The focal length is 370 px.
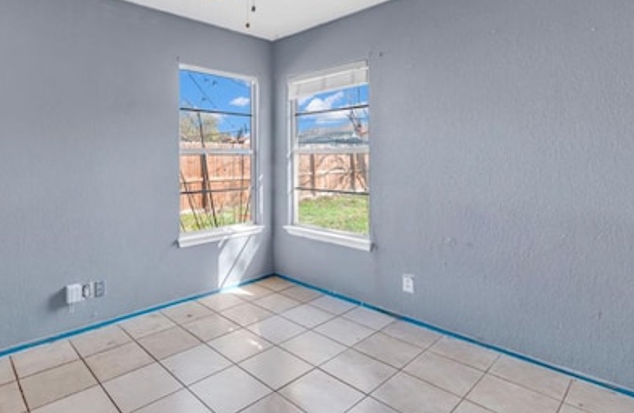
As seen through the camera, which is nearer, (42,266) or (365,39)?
(42,266)

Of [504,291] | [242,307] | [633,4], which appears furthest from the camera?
[242,307]

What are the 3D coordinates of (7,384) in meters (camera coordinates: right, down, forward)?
(-1.78, 1.02, 1.98)

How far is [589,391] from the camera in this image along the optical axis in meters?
2.47

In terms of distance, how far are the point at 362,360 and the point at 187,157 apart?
2.12m

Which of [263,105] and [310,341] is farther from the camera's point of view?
[263,105]

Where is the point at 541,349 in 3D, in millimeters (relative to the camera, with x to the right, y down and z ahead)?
(1299, 827, 2689)

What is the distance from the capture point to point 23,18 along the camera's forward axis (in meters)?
2.04

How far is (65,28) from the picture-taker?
224 cm

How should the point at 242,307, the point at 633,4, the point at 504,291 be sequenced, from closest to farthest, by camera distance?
1. the point at 633,4
2. the point at 504,291
3. the point at 242,307

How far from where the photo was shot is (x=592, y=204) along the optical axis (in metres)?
2.43

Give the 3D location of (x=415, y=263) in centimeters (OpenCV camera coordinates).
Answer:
(70, 40, 313)

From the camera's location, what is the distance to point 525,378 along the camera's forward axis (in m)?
2.55

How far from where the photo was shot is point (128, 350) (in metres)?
2.44

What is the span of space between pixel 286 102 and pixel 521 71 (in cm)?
202

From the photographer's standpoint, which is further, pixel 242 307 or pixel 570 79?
pixel 242 307

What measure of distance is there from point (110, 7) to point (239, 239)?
2.35 meters

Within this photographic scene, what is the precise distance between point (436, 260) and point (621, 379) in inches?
42.0

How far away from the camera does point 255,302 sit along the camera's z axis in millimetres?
3384

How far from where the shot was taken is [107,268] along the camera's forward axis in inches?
106

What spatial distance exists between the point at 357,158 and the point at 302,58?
1133 mm

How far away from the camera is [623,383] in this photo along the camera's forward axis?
8.13ft

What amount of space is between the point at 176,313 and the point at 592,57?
10.7 ft
